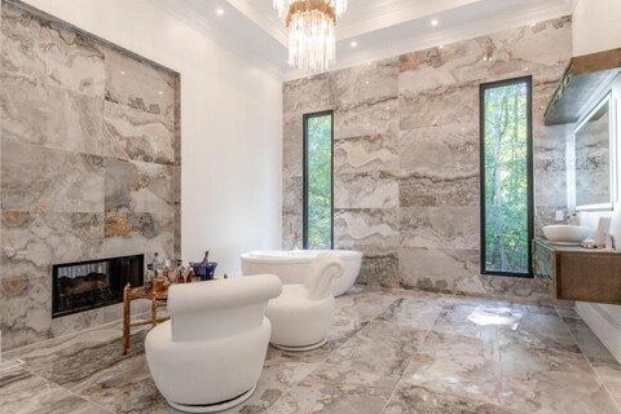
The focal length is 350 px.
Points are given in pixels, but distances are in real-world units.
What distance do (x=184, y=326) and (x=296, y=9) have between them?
2826 mm

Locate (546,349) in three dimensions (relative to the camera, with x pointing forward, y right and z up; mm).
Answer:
(2881, 1973, -1207)

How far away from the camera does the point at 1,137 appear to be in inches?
112

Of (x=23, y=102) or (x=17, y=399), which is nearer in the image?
(x=17, y=399)

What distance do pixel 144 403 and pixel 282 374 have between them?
91 cm

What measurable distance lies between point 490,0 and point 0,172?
5.53m

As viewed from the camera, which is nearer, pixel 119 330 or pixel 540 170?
pixel 119 330

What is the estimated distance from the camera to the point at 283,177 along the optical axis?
6313 mm

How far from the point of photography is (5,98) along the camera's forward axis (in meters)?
2.88

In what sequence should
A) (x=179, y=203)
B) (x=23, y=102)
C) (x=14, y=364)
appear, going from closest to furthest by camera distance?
(x=14, y=364), (x=23, y=102), (x=179, y=203)

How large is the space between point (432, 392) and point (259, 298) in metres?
1.28

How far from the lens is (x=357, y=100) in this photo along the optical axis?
19.0 ft

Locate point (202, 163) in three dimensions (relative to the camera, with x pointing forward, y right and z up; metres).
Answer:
(4.71, -1.48, 0.57)

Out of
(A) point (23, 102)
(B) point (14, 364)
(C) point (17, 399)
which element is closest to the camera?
(C) point (17, 399)

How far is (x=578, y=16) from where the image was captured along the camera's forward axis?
4154mm

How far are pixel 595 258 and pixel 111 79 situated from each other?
189 inches

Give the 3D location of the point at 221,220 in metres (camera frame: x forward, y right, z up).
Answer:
(4.96, -1.29, -0.21)

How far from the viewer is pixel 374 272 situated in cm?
545

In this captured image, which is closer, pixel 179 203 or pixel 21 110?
pixel 21 110

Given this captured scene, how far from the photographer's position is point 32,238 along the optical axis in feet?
9.87

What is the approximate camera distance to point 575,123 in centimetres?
437

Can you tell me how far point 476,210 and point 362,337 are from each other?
2.70 metres

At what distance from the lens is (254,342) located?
1.99 meters
